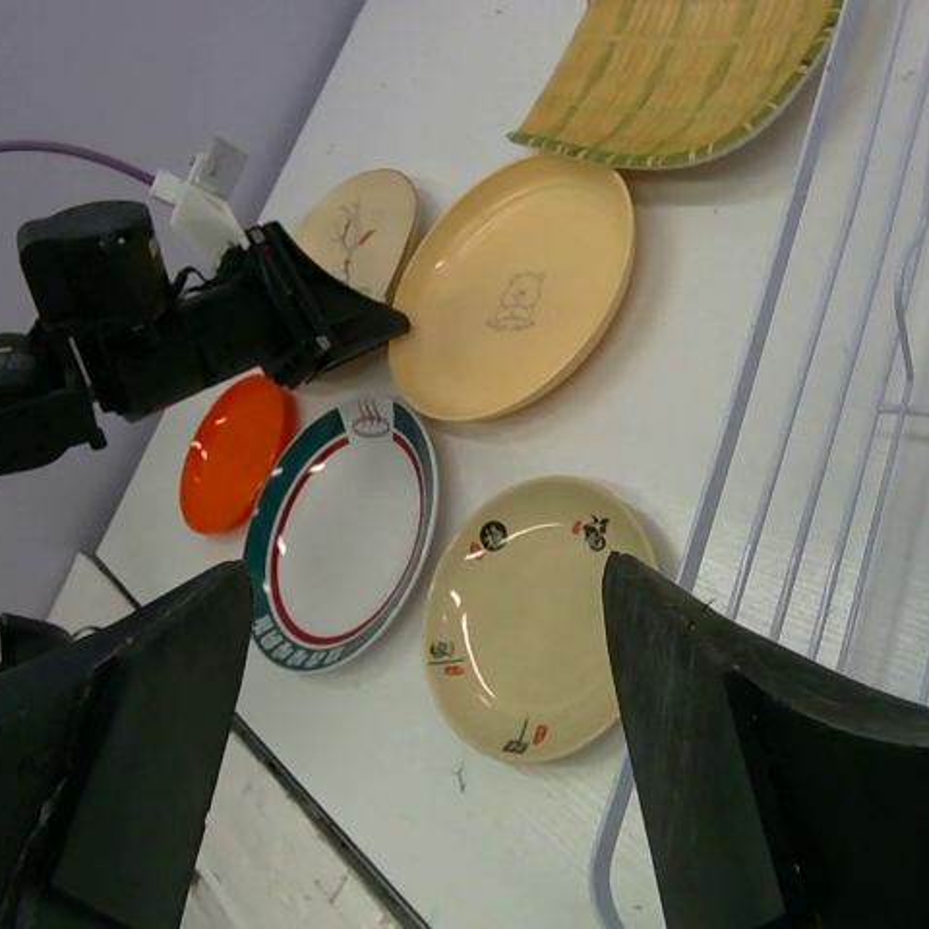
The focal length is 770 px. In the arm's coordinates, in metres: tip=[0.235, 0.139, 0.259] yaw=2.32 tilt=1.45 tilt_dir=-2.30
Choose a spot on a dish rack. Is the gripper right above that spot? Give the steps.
Dish rack: pixel (883, 523)
Spot straight below the gripper: (821, 750)
Gap right in the picture ≈ 0.048 m
Gap up in the picture ≈ 0.084 m
Picture right, in the arm's axes = (cos(yaw), sin(yaw)) = (cos(2.32), sin(2.32)) = (-0.681, 0.732)
Picture up, in the arm's axes = (-sin(yaw), cos(yaw)) = (-0.732, -0.681)
Move = gap right * picture right + gap up * picture up = 0.048 * (-0.681, 0.732) + 0.084 * (-0.732, -0.681) = (-0.094, -0.022) m
Goal = tip + move = (0.235, 0.139) + (-0.094, -0.022) = (0.141, 0.117) m
Distance to move = sqrt((-0.094)^2 + (-0.022)^2) = 0.097 m
Lined up (within 0.02 m)? 0.097 >= 0.02, so no
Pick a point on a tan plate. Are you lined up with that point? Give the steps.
Tan plate: pixel (509, 295)
Spot straight below the gripper: (821, 750)
Gap right in the picture ≈ -0.126 m
Gap up in the picture ≈ 0.315 m
Picture right, in the arm's axes = (cos(yaw), sin(yaw)) = (cos(2.32), sin(2.32)) = (-0.681, 0.732)
Picture up, in the arm's axes = (-sin(yaw), cos(yaw)) = (-0.732, -0.681)
Move = gap right * picture right + gap up * picture up = -0.126 * (-0.681, 0.732) + 0.315 * (-0.732, -0.681) = (-0.145, -0.307) m
Goal = tip + move = (0.235, 0.139) + (-0.145, -0.307) = (0.090, -0.168) m
Distance to move = sqrt((-0.145)^2 + (-0.307)^2) = 0.340 m
Lined up (within 0.02 m)? 0.340 >= 0.02, so no
